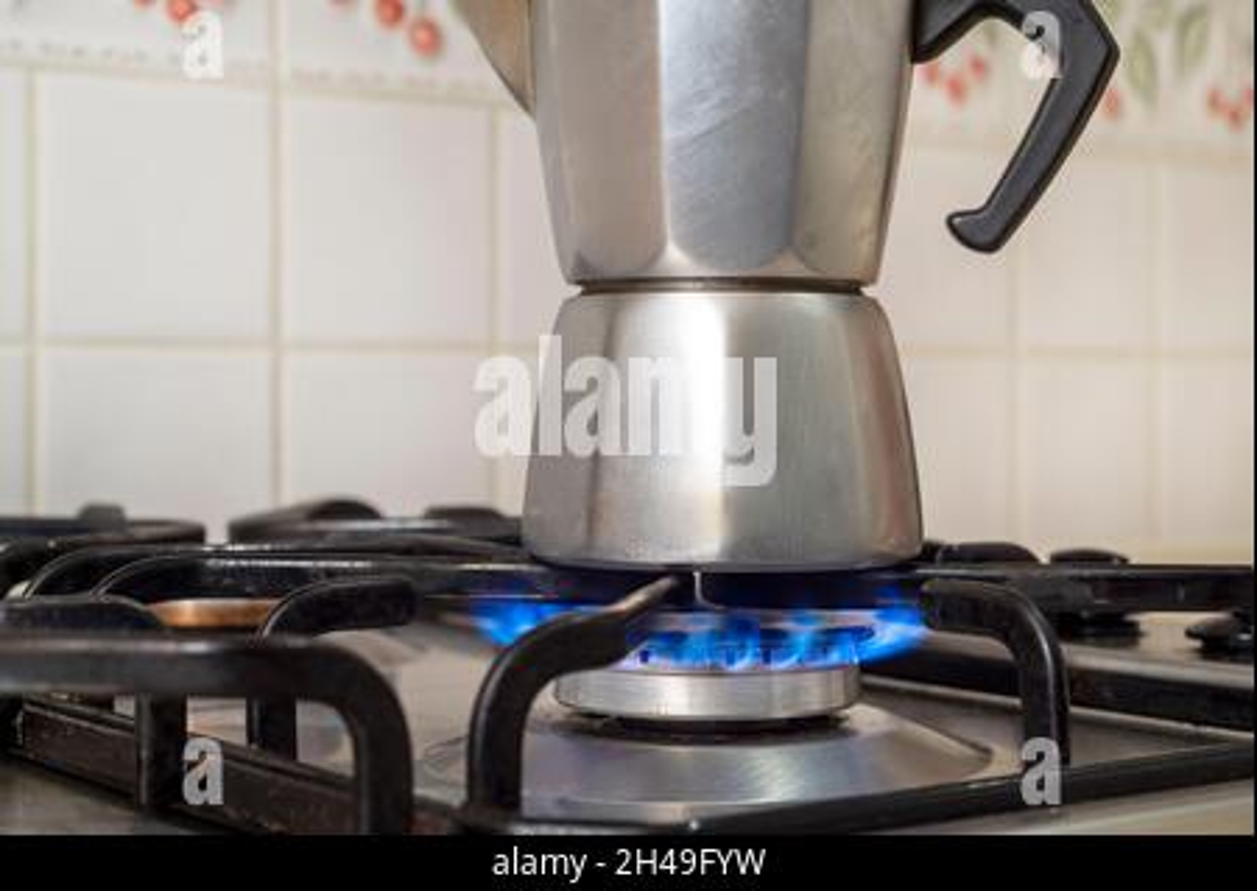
Prompt: who is bigger, the blue flame located at (x=738, y=635) or the metal burner ring located at (x=710, y=694)?
Response: blue flame

Prompt: How far off is the metal burner ring located at (x=710, y=694) from whoever took this picture? (in meters) Digits only.
Response: 0.722

